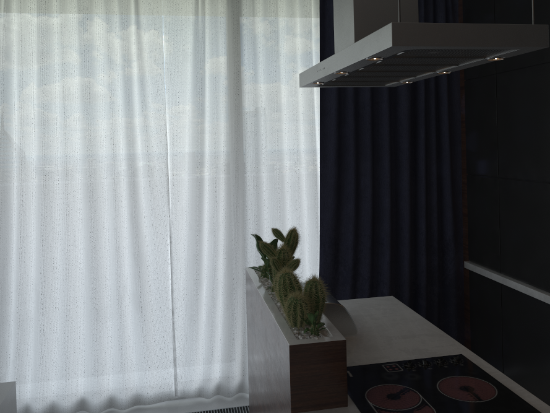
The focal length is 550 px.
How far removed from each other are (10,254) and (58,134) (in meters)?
0.73

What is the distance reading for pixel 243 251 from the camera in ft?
11.3

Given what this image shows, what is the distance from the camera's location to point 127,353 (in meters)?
3.37

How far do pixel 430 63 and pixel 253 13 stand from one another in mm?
1825

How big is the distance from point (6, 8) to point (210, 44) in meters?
1.15

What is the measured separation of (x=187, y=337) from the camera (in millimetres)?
3421

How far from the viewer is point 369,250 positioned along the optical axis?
3.48m

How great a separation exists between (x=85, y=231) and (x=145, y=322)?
2.11 ft

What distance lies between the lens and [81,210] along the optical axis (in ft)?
10.7

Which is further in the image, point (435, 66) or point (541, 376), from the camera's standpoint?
point (541, 376)

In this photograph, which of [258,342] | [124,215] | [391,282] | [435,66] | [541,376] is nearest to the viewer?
[435,66]

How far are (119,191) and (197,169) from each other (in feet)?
1.54

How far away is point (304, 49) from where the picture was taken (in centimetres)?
333

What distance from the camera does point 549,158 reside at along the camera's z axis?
2712 mm

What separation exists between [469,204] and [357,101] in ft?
3.18

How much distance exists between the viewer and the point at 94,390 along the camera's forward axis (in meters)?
3.32

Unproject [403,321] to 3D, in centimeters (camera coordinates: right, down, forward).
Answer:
(57, 50, 247)

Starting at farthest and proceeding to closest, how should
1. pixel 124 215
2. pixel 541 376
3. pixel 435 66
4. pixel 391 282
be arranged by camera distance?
pixel 391 282 → pixel 124 215 → pixel 541 376 → pixel 435 66

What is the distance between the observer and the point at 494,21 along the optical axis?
306 cm

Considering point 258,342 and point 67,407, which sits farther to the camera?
point 67,407

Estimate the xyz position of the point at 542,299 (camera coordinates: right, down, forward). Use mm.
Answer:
(1358, 467, 2824)

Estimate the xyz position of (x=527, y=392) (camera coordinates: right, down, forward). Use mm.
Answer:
(791, 579, 1779)

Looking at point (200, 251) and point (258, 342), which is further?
point (200, 251)
